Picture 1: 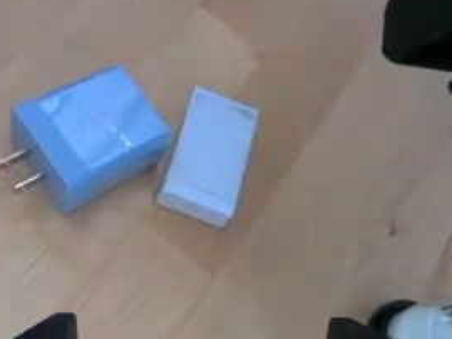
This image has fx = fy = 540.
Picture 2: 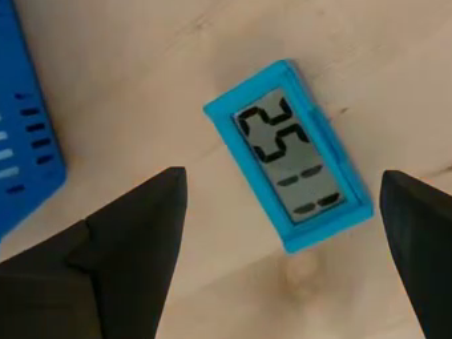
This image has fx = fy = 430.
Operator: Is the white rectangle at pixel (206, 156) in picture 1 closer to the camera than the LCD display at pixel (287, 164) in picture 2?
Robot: No
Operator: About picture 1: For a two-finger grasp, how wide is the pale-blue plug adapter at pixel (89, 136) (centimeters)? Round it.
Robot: 6
